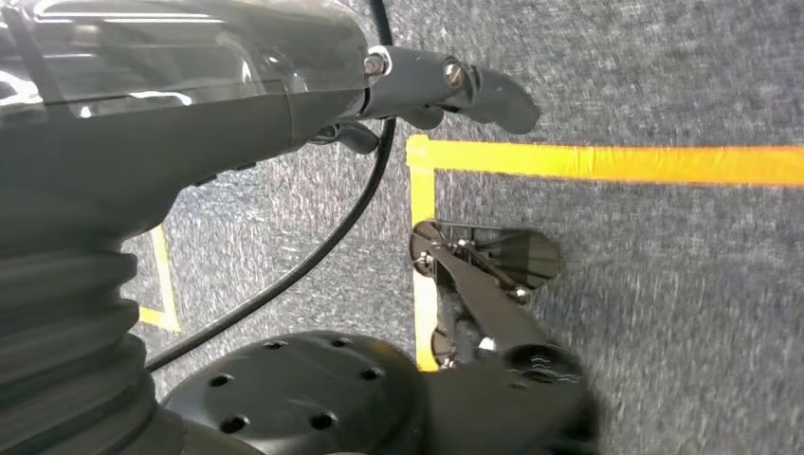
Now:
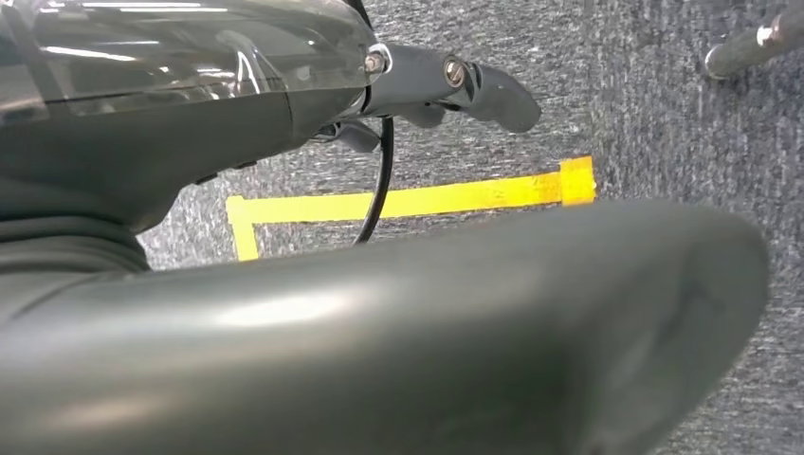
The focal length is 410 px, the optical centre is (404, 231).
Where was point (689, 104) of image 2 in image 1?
out of view
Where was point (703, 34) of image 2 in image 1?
out of view
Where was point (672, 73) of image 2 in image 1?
out of view
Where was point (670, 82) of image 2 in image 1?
out of view
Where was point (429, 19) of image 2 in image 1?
out of view
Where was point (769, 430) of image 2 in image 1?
out of view
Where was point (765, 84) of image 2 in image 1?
out of view
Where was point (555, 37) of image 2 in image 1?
out of view
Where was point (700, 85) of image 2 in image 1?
out of view
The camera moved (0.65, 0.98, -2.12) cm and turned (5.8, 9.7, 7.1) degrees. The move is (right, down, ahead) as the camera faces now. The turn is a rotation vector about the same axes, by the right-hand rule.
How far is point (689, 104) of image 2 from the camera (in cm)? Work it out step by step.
In image 1: out of view, so can't triangulate
Depth by eye ≈ 30.0 cm
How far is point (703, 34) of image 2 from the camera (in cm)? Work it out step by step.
In image 1: out of view, so can't triangulate
Depth by eye ≈ 29.0 cm
